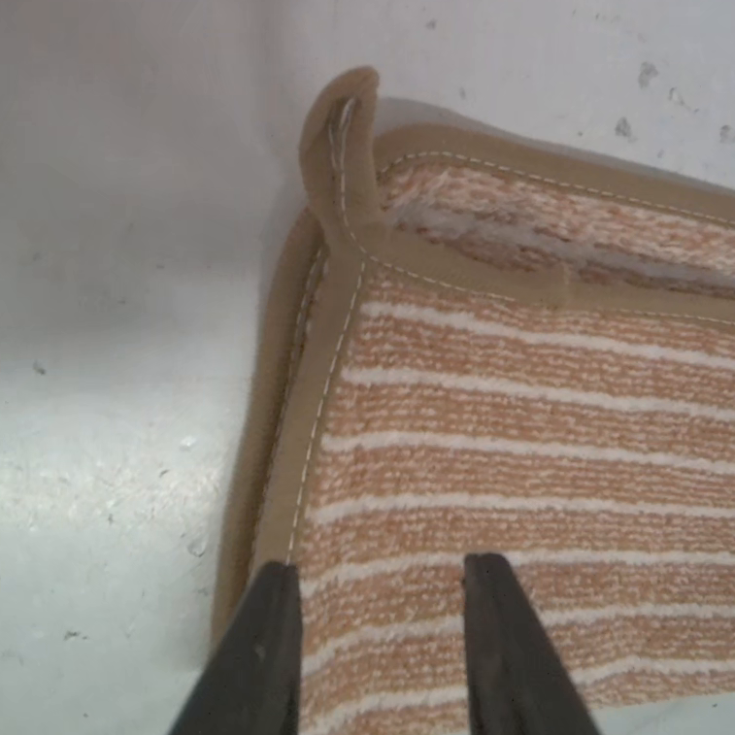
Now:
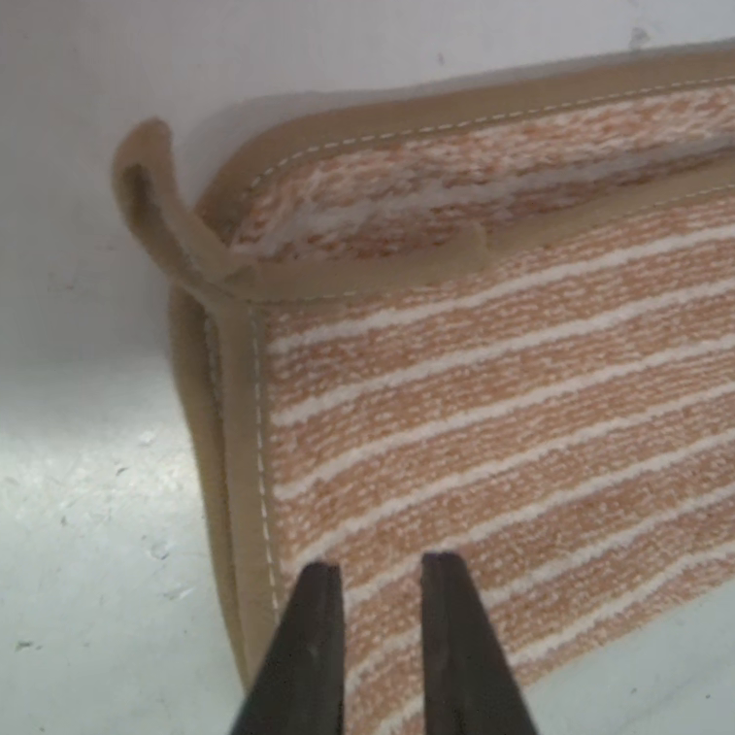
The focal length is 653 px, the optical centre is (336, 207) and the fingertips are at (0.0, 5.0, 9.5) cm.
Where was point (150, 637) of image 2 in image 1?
[185, 629]
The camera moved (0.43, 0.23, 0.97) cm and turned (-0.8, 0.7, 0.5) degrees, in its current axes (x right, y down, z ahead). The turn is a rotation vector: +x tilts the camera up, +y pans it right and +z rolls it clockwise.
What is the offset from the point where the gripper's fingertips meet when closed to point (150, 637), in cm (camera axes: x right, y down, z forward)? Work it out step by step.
Match in image 1: (185, 629)
Lens distortion: small
Without the rotation = (185, 629) rotated by (0.8, -0.7, -0.5) degrees = (182, 619)
Disparity in x = 182 - 150 = 32 px
Pixels from centre = 182 - 336 = -154 px
Depth = (focal length · move right - pixels from centre · move ahead) / disparity = (653 · 0.43 - (-154) · 0.97) / 32 = (280.79 - (-149.38)) / 32 = 430.17 / 32 = 13.4 cm
Right of the camera ≈ -3.8 cm
Down from the camera ≈ 8.3 cm
Offset = (right, down, depth) - fingertips = (-3.8, 8.3, 13.4) - (0.0, 5.0, 9.5) = (-3.8, 3.3, 3.9) cm
Would closing now pinch that exact spot? no
